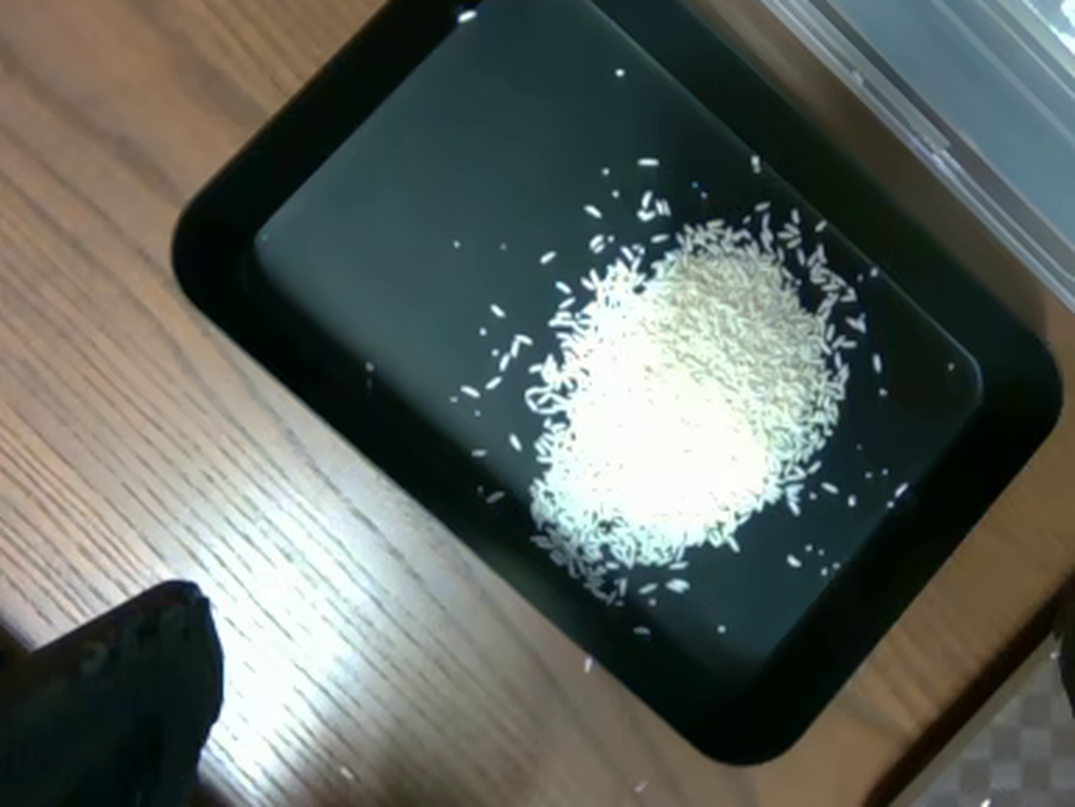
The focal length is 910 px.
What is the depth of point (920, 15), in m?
0.306
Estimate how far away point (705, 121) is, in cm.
35.4
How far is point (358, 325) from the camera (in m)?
0.338
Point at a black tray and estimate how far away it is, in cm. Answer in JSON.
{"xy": [531, 76], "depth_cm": 34.8}
